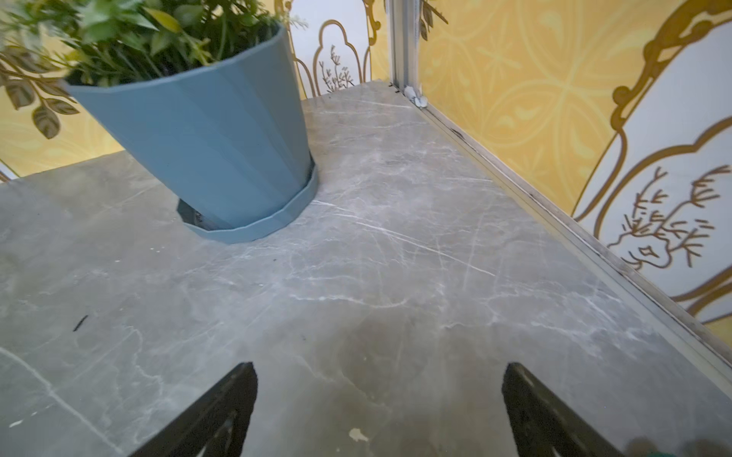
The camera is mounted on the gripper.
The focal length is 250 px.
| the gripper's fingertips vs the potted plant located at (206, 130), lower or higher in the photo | Lower |
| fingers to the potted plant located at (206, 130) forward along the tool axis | 4.3 in |
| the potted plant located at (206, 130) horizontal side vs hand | Left |
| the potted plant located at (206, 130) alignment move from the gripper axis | Left: 4.3 in, then up: 2.7 in |
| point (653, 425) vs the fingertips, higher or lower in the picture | Lower |
